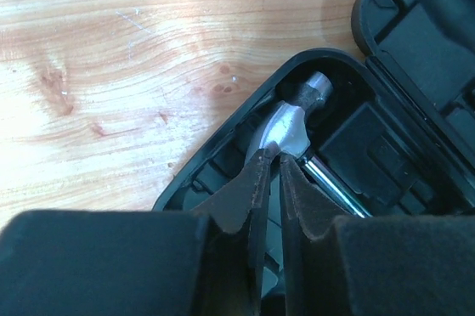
sideways move to the case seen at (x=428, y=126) = 8.3 cm right
the hammer forward separation from fingertips along the gripper's axis = 1.8 cm
jaw tips to the case forward along the gripper's pointing direction = 3.1 cm
sideways offset of the hammer from fingertips = 0.4 cm right
